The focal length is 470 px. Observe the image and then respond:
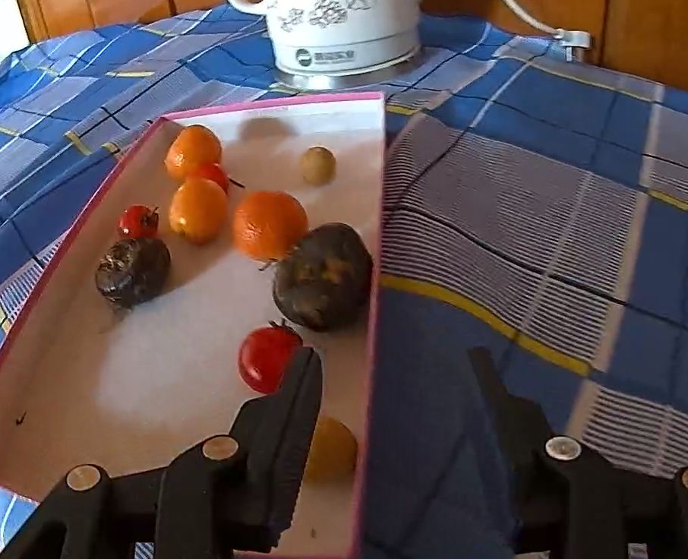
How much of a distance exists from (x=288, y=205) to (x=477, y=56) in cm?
31.4

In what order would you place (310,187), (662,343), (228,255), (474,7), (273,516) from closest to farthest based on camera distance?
(273,516)
(662,343)
(228,255)
(310,187)
(474,7)

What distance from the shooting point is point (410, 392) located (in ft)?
0.618

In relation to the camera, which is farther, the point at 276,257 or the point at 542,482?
the point at 276,257

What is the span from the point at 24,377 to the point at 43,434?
3.5 centimetres

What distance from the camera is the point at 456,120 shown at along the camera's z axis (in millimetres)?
335

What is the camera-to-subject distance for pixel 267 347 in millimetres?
186

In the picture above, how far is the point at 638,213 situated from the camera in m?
0.251

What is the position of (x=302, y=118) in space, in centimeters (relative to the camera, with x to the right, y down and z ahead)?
(-3.3, -12.2, 34.1)

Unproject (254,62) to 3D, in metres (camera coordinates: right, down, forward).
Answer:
(-0.105, -0.241, 0.480)

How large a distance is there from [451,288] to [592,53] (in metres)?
0.392

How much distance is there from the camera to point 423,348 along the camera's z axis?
203 mm

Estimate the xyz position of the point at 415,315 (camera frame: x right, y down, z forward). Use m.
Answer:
(0.033, 0.017, 0.215)

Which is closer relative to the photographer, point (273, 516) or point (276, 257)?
point (273, 516)

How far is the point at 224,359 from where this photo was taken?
0.213 meters

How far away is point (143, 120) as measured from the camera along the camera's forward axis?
416 millimetres

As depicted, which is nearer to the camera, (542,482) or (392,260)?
(542,482)

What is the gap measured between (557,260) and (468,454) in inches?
4.85

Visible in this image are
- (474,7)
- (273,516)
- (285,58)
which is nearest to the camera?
(273,516)

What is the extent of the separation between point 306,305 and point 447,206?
4.54 inches

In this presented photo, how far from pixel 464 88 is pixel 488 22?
18.1cm

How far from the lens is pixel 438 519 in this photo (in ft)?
0.491

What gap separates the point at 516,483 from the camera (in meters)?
0.071
